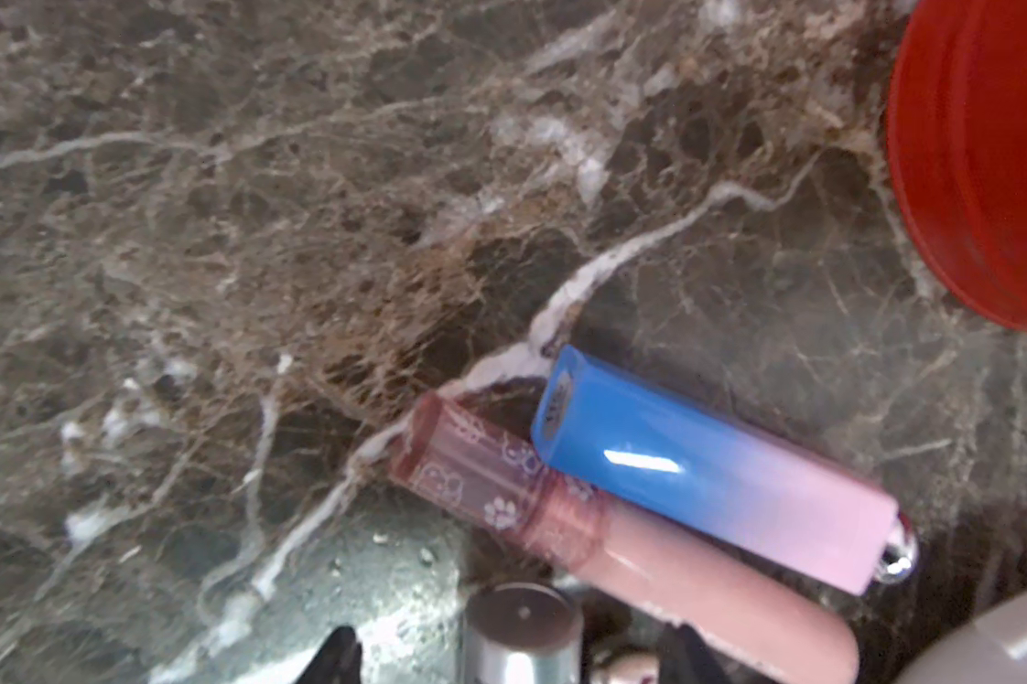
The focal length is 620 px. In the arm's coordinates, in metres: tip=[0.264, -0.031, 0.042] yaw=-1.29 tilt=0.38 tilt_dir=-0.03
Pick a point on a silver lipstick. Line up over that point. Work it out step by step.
Silver lipstick: at (517, 658)
Spot straight below the gripper: (500, 537)
Gap right in the picture ≈ 0.003 m
Gap up in the picture ≈ -0.019 m
Picture right, in the arm's axes = (cos(yaw), sin(yaw)) = (cos(-1.29), sin(-1.29)) = (0.277, -0.961)
Picture up, in the arm's axes = (-sin(yaw), cos(yaw)) = (0.961, 0.277)
Move = gap right × picture right + gap up × picture up = 0.003 × (0.277, -0.961) + (-0.019) × (0.961, 0.277) = (-0.017, -0.008) m
Target = tip + move = (0.264, -0.031) + (-0.017, -0.008) = (0.247, -0.039) m
Distance to move = √((-0.017)² + (-0.008)²) = 0.019 m
Lined up before the move (within 0.02 m)? 0.019 < 0.02, so yes
